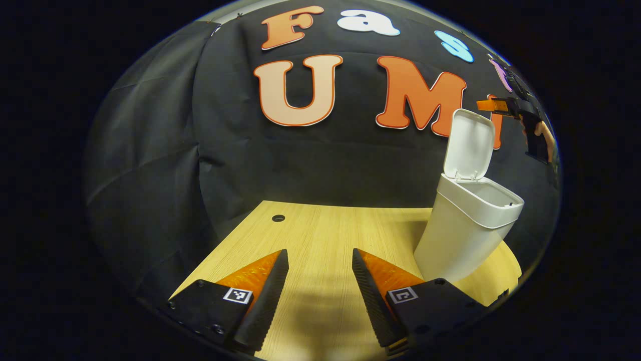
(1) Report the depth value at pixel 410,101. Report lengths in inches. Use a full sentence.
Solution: Pixel 410,101 is at a depth of 15.8 in.
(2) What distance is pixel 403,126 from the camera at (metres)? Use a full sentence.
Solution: In this image, the depth of pixel 403,126 is roughly 0.455 m.
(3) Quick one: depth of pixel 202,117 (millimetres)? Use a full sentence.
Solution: The z-distance from the camera to pixel 202,117 is 396 mm.
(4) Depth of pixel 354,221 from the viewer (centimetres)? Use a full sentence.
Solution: Seen from the camera, pixel 354,221 lies at a depth of 63.5 cm.
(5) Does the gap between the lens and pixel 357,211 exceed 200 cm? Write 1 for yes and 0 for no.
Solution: 0
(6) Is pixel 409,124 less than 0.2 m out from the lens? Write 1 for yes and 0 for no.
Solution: 0
